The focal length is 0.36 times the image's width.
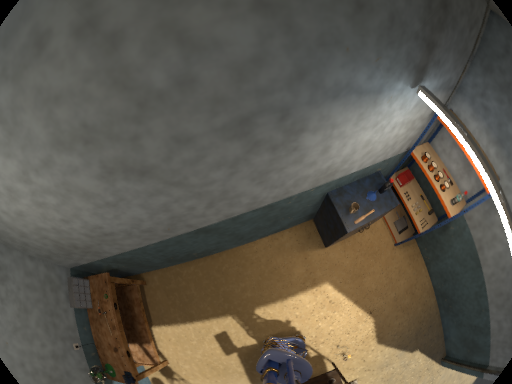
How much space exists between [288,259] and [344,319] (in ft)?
3.901

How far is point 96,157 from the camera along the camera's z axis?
0.550m

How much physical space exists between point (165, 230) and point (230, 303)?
4.850ft

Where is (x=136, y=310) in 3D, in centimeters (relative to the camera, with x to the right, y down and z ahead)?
(-176.2, 174.7, 190.6)

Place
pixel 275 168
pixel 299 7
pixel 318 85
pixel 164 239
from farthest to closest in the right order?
pixel 164 239 → pixel 275 168 → pixel 318 85 → pixel 299 7

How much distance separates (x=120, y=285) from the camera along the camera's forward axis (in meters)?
2.103

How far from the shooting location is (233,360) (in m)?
1.731

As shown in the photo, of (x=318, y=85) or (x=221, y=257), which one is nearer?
(x=318, y=85)

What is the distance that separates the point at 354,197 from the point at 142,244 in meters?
2.093

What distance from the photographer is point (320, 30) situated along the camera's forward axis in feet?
1.388

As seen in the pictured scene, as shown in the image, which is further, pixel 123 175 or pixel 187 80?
pixel 123 175

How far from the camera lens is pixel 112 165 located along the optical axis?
624mm

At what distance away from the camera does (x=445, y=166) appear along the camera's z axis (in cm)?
130.9

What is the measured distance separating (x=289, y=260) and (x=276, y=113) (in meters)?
2.053

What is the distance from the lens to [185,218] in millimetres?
1263

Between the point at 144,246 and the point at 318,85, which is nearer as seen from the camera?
the point at 318,85

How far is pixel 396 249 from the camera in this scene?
6.956ft

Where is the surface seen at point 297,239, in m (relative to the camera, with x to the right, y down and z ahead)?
(0.571, 0.654, 2.429)

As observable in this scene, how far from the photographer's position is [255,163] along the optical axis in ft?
3.228

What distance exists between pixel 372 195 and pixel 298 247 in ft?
4.000

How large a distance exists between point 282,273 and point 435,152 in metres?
2.508

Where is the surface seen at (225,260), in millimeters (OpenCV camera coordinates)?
(-423, 951, 2409)

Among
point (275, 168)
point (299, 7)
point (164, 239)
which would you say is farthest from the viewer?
point (164, 239)
